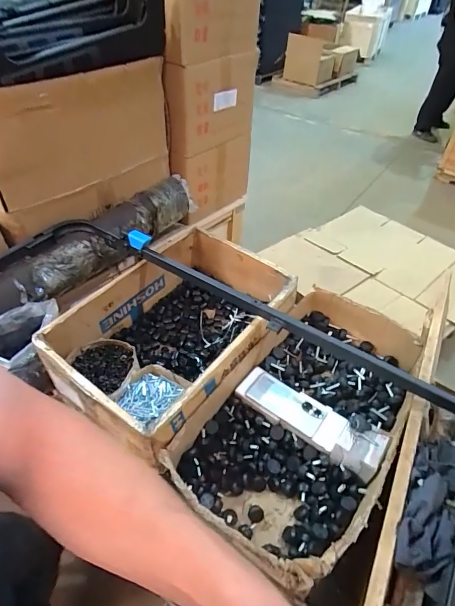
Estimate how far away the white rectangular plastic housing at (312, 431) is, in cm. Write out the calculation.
Edge pixels: (247, 376), (381, 462)
Actual size: about 32.5 cm
Size in pixels = sqrt((381 - 247)^2 + (462 - 376)^2) = 159 px
Focal length: about 380 px
Depth = focal length * actual size / size in pixels = 380 * 32.5 / 159 = 77.7 cm
